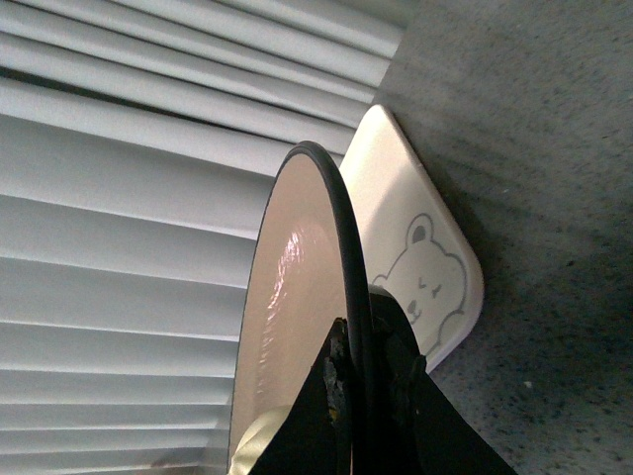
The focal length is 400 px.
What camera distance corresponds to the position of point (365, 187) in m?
0.39

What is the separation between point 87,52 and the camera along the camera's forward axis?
1.201 ft

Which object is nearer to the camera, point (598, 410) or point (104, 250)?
point (598, 410)

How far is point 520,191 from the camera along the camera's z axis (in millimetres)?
209

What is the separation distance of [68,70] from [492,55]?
1.227ft

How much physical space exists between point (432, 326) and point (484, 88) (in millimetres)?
157

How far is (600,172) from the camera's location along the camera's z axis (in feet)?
0.55

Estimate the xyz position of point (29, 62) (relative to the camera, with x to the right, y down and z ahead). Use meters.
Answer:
(-0.271, -0.169, 0.367)

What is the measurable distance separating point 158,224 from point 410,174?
38.1 cm

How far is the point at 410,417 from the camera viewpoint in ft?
0.21

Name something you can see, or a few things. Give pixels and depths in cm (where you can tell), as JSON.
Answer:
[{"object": "plate", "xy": [298, 298], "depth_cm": 21.7}, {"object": "bun", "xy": [252, 439]}]

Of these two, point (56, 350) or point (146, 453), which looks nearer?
point (56, 350)

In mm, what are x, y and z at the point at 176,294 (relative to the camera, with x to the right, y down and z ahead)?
(-237, 88, 665)

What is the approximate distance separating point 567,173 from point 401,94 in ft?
0.71

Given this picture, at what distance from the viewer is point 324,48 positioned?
385 millimetres

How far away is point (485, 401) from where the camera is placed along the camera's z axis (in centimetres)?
20.5

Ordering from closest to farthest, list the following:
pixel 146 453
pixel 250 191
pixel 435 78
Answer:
1. pixel 435 78
2. pixel 250 191
3. pixel 146 453

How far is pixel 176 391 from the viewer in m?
0.86
